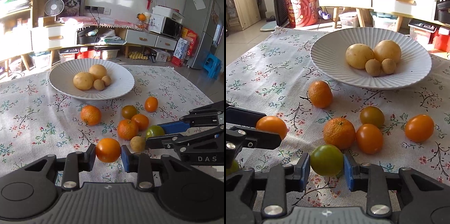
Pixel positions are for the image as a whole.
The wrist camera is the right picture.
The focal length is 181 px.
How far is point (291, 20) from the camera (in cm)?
133.8
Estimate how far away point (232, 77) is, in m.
0.33
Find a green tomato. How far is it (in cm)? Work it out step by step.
Position in the image: (326, 160)
Edges: (326, 144), (326, 176)
Apparent size = 176 − 144 = 32 px
Real size ≈ 2.5 cm
Distance = focal length × real size / apparent size = 181 × 2.5 / 32 = 14.1 cm
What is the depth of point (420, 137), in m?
0.19
